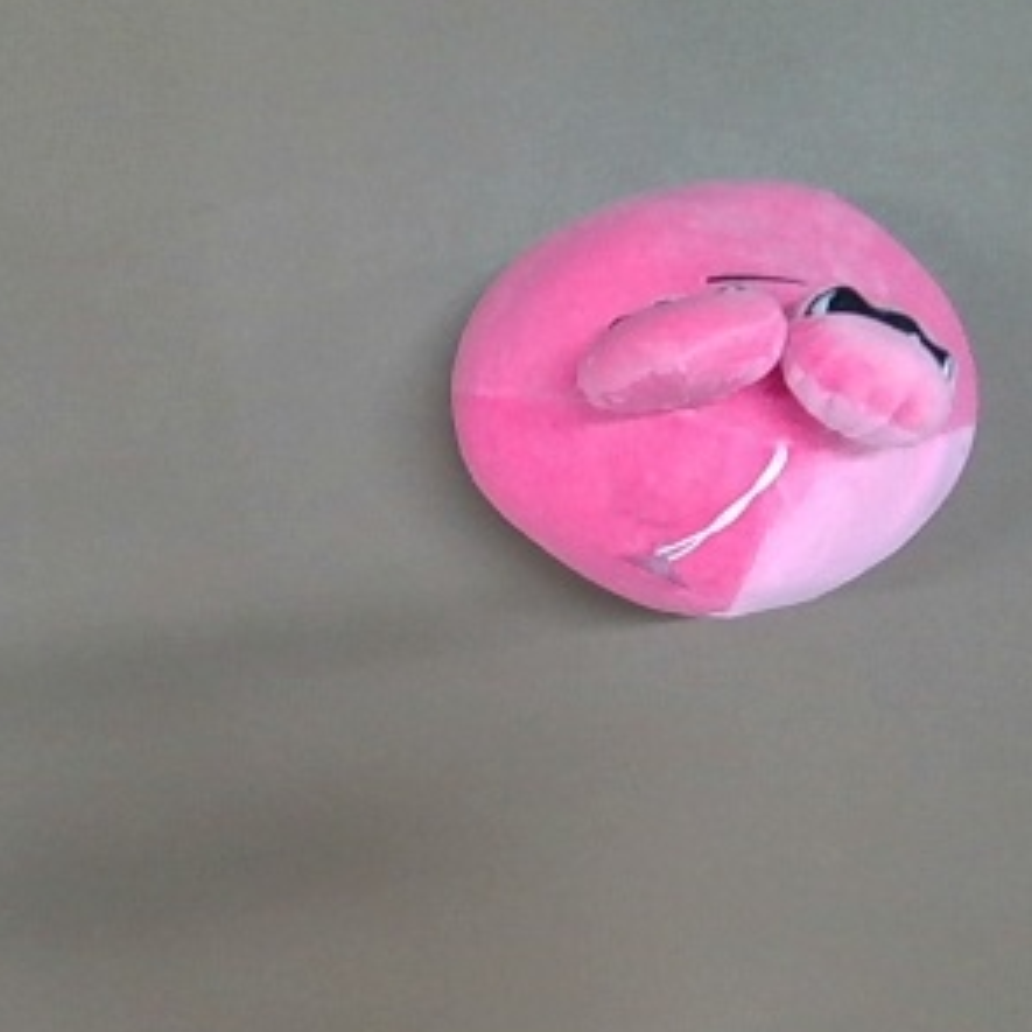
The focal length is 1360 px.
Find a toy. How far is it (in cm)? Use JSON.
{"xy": [725, 439], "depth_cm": 43.9}
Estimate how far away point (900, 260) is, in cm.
48.8
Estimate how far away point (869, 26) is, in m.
0.539
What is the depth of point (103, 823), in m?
0.635
